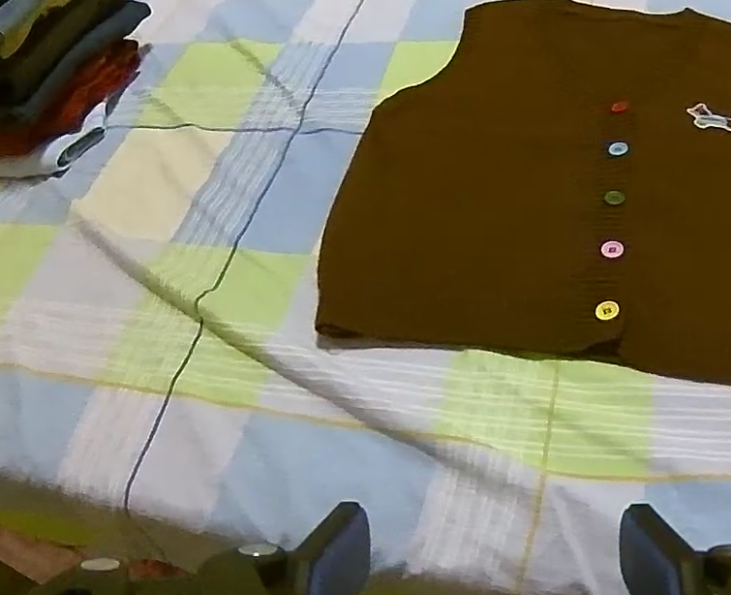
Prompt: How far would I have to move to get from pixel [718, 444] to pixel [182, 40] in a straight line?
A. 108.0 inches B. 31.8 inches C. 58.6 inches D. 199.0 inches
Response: B. 31.8 inches

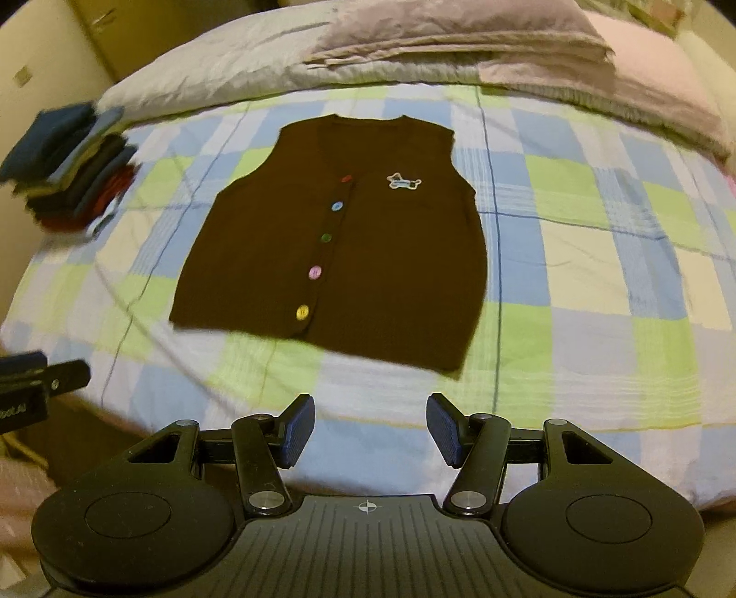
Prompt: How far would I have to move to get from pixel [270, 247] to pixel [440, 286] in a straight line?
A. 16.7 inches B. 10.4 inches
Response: B. 10.4 inches

